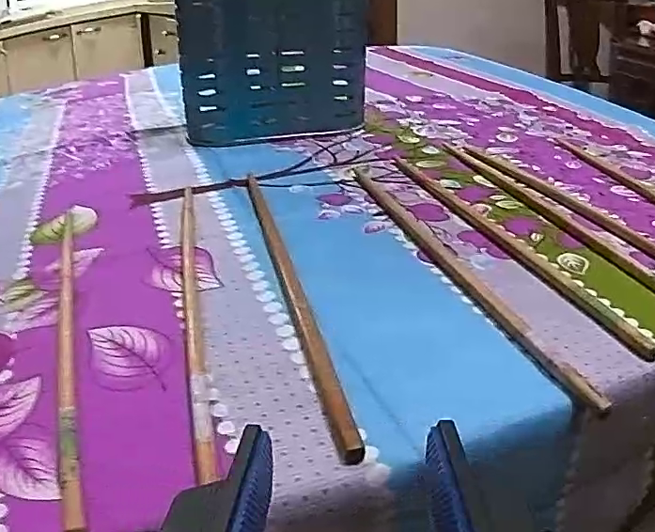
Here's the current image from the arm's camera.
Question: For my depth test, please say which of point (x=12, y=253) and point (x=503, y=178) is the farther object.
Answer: Point (x=503, y=178) is farther.

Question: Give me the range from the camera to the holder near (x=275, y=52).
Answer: I'd say 41.4 cm.

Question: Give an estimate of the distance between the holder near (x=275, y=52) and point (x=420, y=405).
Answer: Approximately 31.5 cm.

